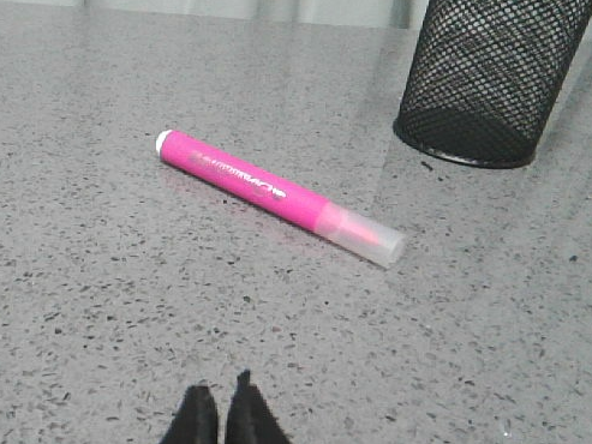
- What's the minimum gripper opening that fits around the magenta pen?
- roughly 1.6 cm
- In this picture, how far from the camera is the magenta pen?
- It's 26.1 cm away.
